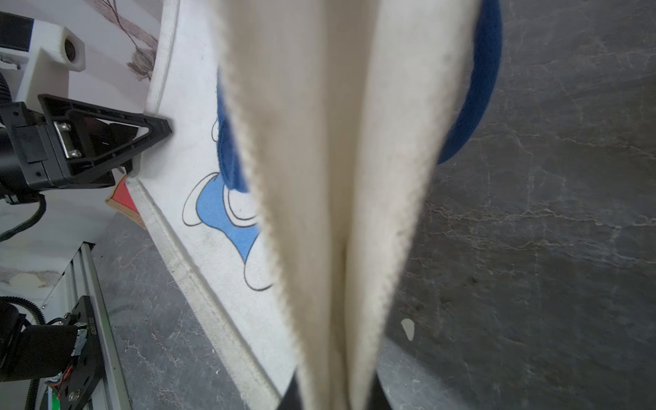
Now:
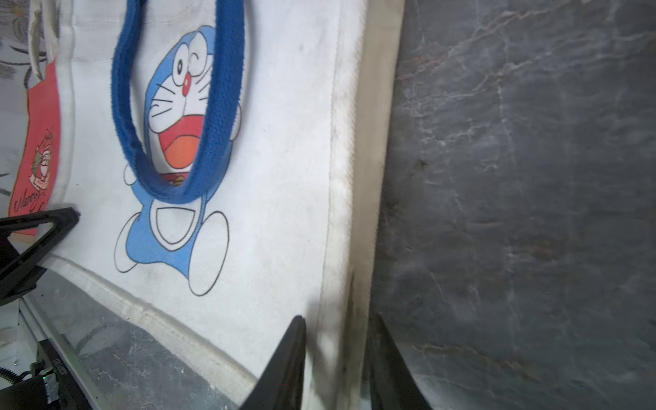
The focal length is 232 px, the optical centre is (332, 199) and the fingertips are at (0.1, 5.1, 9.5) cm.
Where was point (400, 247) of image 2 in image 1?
[445, 335]
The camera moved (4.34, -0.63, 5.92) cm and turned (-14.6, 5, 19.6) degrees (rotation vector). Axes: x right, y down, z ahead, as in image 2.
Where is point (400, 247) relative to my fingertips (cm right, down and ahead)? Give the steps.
In image 1: (445, 335)
Lens distortion: small, but non-square pixels can throw off triangulation
Estimated depth ≈ 11.1 cm
Right of the camera = (x - centre x) * depth / focal length = (400 - 332) * 11.1 / 232 = 3.3 cm
Down from the camera = (y - centre y) * depth / focal length = (247 - 199) * 11.1 / 232 = 2.3 cm
Offset = (right, down, depth) - fingertips = (3.3, 2.3, 11.1) - (0.1, 5.1, 9.5) = (3.2, -2.8, 1.6) cm
If I closed now, would that point be between the fingertips? no
